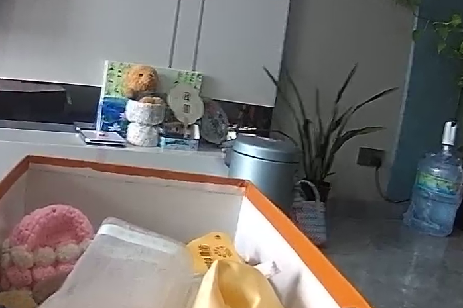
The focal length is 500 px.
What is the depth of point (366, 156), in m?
2.340
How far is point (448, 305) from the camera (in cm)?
150.3
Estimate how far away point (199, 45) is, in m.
1.930
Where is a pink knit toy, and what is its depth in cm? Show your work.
Location: (48, 242)
Opposite edges: (27, 214), (54, 273)
Size in pixels = sqrt((54 - 27)^2 + (273 - 214)^2) = 65 px
True size ≈ 5.0 cm
Distance from the camera = focal length * true size / size in pixels = 500 * 5.0 / 65 = 38.5 cm
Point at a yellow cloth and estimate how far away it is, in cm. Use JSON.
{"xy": [235, 304], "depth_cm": 28.4}
